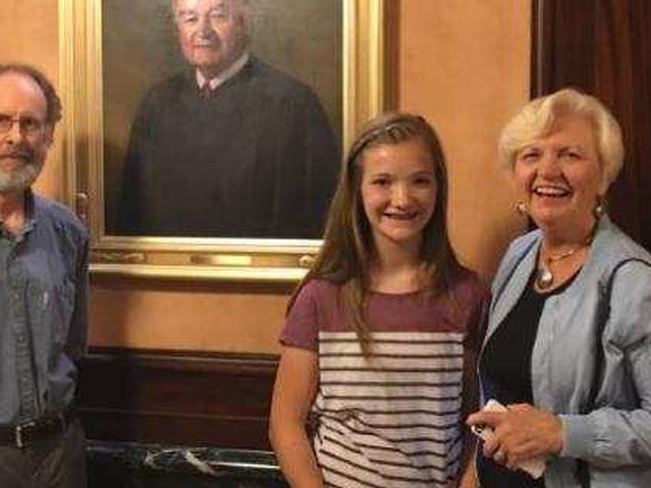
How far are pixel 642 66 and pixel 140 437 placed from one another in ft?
5.87

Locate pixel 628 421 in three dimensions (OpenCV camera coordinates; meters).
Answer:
(0.59, 0.35, 1.96)

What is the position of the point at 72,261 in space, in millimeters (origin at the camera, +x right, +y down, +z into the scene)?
(-687, 49, 2649)

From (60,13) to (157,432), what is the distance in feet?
4.26

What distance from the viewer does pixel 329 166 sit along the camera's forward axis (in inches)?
112

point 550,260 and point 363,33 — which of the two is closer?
point 550,260

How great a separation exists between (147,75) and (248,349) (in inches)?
34.3

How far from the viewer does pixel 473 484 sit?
7.19ft

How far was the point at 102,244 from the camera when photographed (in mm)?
2949

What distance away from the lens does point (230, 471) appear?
281 cm

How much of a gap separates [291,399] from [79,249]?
840 mm

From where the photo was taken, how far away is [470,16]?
2753mm

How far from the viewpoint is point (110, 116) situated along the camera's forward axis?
2.92m

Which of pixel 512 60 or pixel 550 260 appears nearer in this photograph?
pixel 550 260

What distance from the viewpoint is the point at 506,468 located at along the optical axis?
7.03 feet

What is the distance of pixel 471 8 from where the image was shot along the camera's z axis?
275 centimetres

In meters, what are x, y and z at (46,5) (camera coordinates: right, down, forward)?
(-0.85, -0.73, 2.95)

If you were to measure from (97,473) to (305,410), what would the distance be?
961 mm

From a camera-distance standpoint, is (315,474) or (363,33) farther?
(363,33)

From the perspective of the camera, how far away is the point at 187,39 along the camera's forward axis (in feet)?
9.37

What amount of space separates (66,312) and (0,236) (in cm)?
26
